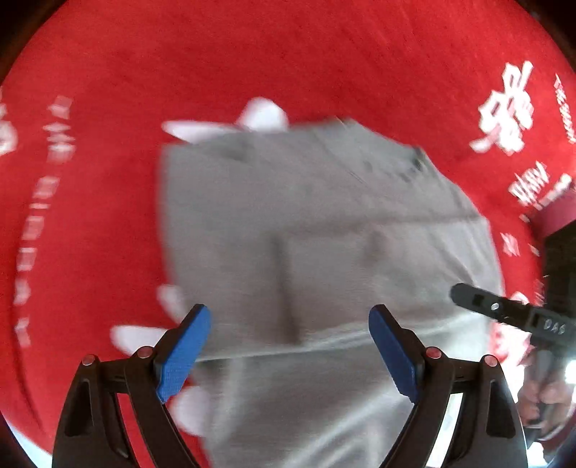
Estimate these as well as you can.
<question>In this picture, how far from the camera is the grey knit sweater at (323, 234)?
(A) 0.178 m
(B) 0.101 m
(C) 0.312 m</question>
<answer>(A)</answer>
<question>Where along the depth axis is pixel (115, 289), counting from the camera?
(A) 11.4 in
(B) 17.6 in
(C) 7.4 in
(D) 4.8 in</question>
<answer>(D)</answer>
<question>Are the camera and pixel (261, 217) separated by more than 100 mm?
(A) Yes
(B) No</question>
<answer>(A)</answer>
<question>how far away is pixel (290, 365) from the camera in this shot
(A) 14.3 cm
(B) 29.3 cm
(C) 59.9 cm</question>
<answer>(A)</answer>
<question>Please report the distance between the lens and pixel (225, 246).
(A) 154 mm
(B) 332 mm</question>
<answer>(A)</answer>
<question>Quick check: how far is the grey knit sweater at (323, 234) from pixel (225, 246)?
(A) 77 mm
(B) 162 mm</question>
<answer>(A)</answer>
